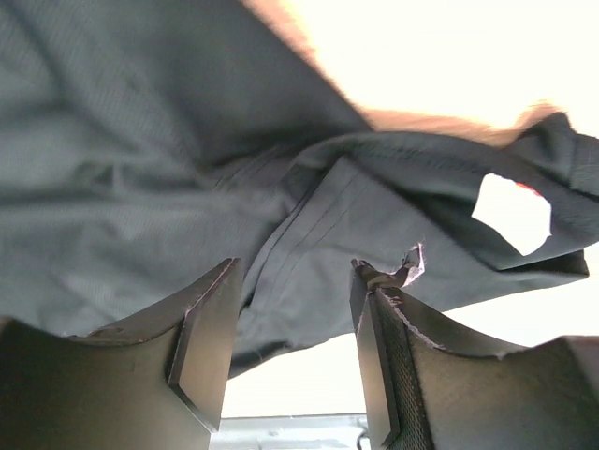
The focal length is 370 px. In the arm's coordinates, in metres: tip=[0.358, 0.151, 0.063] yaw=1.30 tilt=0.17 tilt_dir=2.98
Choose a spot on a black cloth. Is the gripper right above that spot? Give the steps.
Black cloth: at (173, 144)
Spot straight below the gripper: (297, 203)
Offset right in the image ≈ -0.052 m
Offset up in the image ≈ 0.035 m
Image right, in the arm's axes = (cos(yaw), sin(yaw)) = (cos(1.30), sin(1.30)) = (0.267, 0.964)
Image up, in the arm's axes = (-sin(yaw), cos(yaw)) = (-0.964, 0.267)
Move = offset right × image right + offset up × image up = -0.052 × (0.267, 0.964) + 0.035 × (-0.964, 0.267) = (-0.048, -0.041) m
Target = tip + move = (0.358, 0.151) + (-0.048, -0.041) = (0.310, 0.110) m
Distance to move = √((-0.048)² + (-0.041)²) = 0.063 m
Lined up (within 0.02 m)? 0.063 ≥ 0.02, so no
